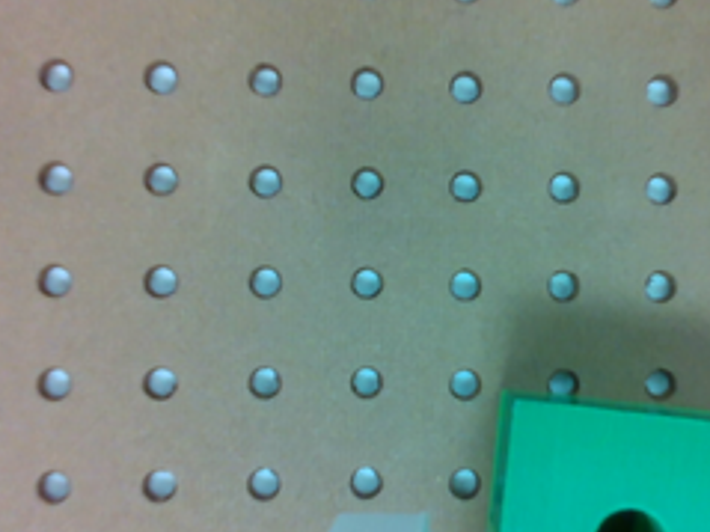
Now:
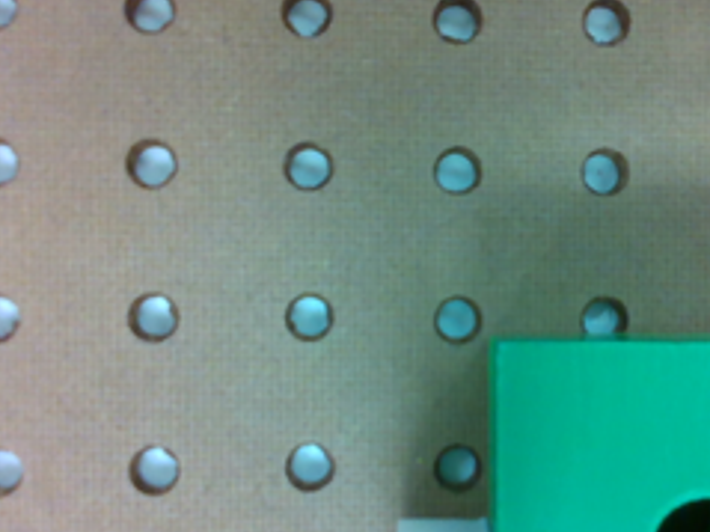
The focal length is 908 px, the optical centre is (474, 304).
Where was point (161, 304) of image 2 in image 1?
[270, 374]
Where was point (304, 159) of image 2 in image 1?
[364, 277]
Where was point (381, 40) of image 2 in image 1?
[416, 200]
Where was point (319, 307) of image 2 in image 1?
[372, 375]
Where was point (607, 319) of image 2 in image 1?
[565, 383]
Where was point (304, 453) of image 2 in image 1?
[362, 473]
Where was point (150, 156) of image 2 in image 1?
[263, 275]
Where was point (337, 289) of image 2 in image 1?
[385, 364]
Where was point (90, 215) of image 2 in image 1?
[224, 316]
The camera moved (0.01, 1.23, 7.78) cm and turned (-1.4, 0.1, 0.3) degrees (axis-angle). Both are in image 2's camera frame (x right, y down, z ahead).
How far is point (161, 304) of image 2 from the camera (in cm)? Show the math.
In image 1: (270, 374)
Lens distortion: small
Without the rotation = (270, 374) rotated by (1.4, -0.1, -0.3) degrees = (269, 353)
Shift in x = 269 − 161 = 108 px
Pixels from centre = 269 − 474 = -205 px
Depth = (focal length × move right − pixels from centre × move ahead) ÷ shift = (908 × 0.01 − (-205) × 7.78) ÷ 108 = (9.08 − (-1594.9)) ÷ 108 = 1603.98 ÷ 108 = 14.9 cm
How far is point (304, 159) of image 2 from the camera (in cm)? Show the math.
In image 1: (364, 277)
Lens distortion: small
Without the rotation = (364, 277) rotated by (1.4, -0.1, -0.3) degrees = (362, 255)
Shift in y = 255 − 159 = 96 px
Pixels from centre = 255 − 304 = -49 px
Depth = (focal length × move down − pixels from centre × move ahead) ÷ shift = (908 × 1.23 − (-49) × 7.78) ÷ 96 = (1116.84 − (-381.22)) ÷ 96 = 1498.06 ÷ 96 = 15.6 cm
